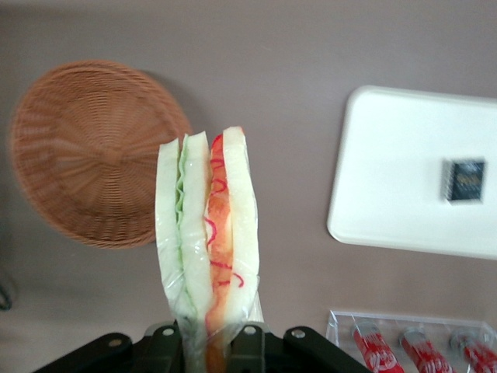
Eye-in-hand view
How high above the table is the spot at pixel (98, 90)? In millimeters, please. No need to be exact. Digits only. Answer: 21
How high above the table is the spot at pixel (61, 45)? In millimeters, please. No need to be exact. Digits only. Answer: 0
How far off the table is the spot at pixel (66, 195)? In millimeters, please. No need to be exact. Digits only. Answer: 19
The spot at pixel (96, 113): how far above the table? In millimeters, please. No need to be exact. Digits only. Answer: 16
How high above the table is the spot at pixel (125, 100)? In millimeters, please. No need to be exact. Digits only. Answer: 18
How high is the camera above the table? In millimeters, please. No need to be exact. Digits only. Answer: 511
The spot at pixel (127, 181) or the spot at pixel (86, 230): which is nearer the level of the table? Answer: spot at pixel (127, 181)
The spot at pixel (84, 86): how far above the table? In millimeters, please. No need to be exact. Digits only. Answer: 33
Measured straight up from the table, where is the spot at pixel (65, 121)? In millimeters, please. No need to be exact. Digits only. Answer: 16
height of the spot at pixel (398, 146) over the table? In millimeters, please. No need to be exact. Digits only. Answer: 0
